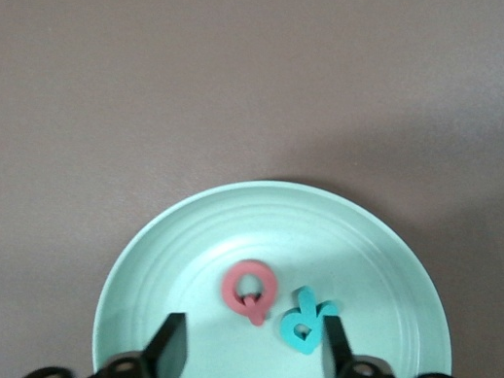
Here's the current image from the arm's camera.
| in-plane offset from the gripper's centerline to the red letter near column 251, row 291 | Left by 0.5 centimetres; up by 0.3 centimetres |
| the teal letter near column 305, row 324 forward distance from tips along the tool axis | 5.5 centimetres |
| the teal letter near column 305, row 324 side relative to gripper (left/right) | Right |
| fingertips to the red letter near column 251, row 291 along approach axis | 6.4 centimetres |
